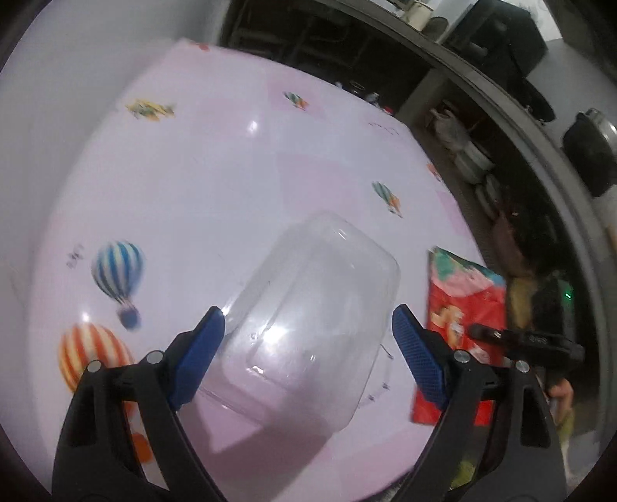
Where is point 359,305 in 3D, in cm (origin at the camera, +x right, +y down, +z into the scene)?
(4.5, 4.7, 20.2)

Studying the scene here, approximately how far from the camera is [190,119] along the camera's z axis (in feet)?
0.729

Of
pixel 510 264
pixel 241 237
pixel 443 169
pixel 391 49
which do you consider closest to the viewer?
pixel 241 237

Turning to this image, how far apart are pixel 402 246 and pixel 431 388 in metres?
0.212

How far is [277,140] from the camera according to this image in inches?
10.28

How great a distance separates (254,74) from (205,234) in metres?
0.342

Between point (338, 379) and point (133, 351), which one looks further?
point (338, 379)

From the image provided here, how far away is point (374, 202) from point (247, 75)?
0.311m

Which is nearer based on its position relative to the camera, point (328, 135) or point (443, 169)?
point (328, 135)

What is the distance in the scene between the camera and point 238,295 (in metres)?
0.163

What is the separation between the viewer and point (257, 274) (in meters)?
0.177

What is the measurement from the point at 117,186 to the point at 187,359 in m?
0.170

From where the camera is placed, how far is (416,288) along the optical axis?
0.242 m

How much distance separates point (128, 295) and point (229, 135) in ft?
0.637

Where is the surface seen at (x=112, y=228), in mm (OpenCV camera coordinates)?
(-151, -16, 138)

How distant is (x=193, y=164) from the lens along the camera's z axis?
197 mm

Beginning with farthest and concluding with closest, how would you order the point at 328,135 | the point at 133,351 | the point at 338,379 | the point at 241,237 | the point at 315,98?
the point at 315,98
the point at 328,135
the point at 241,237
the point at 338,379
the point at 133,351

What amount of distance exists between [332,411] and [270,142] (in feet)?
0.899

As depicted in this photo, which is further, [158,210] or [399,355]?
[399,355]

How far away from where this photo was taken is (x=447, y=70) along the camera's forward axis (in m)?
0.683

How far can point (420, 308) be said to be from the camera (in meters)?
0.231

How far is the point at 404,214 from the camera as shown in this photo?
0.298m

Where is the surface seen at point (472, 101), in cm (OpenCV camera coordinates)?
(82.3, -74.2, 80.6)
